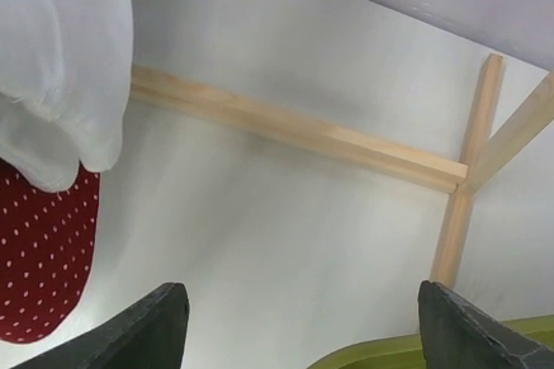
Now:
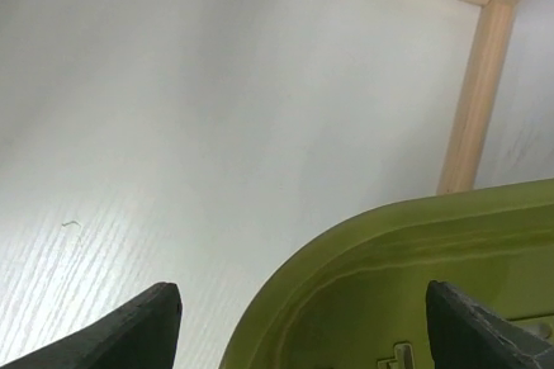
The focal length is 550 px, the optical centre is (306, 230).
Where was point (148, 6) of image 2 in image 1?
[211, 190]
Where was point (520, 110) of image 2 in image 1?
[478, 270]
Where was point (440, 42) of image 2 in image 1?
[418, 219]
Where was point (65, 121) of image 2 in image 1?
[146, 267]
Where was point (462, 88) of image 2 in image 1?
[434, 252]
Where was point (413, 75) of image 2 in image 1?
[398, 242]
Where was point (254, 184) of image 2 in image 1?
[278, 319]
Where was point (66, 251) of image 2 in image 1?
out of view
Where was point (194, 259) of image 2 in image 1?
out of view
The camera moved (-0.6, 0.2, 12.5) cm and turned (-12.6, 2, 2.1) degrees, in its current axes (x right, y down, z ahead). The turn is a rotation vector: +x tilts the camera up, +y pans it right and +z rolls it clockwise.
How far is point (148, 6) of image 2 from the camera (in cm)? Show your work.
Same point in image 1: (211, 190)
Lens distortion: small
With the camera's turn undone = (211, 190) rotated by (12.6, -2, -2.1) degrees = (183, 68)
Parallax in y = 68 - 6 = 62 px
Pixels from centre = 68 - 230 = -162 px
Depth = (focal length * move down - pixels from centre * move ahead) / parallax = (550 * 0.2 - (-162) * 12.5) / 62 = (110 - (-2025)) / 62 = 2135 / 62 = 34.4 cm
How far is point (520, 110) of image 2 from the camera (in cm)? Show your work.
Same point in image 1: (478, 270)
Lens distortion: small
With the camera's turn undone = (478, 270) rotated by (12.6, -2, -2.1) degrees = (458, 143)
Parallax in x = 458 - 520 = -62 px
Pixels from centre = 458 - 306 = 152 px
Depth = (focal length * move right - pixels from centre * move ahead) / parallax = (550 * (-0.6) - 152 * 12.5) / (-62) = (-330 - 1900) / (-62) = -2230 / (-62) = 36.0 cm
